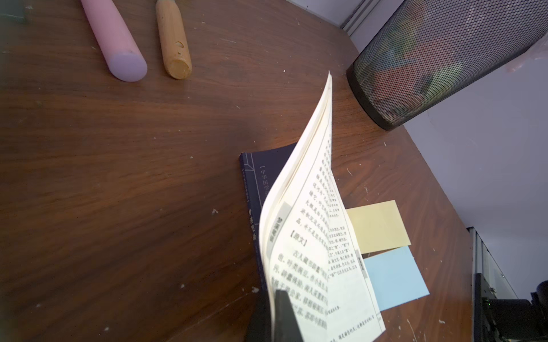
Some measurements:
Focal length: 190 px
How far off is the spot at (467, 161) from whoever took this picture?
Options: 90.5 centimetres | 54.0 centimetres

54.0 centimetres

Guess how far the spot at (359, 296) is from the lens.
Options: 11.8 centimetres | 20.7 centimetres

20.7 centimetres

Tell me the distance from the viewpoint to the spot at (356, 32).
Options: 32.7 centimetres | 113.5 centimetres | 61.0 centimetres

61.0 centimetres

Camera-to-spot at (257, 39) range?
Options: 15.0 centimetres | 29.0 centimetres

29.0 centimetres

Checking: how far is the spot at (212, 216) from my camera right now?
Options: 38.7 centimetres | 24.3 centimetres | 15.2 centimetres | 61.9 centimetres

15.2 centimetres

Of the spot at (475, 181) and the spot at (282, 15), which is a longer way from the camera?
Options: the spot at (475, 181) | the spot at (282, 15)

the spot at (475, 181)

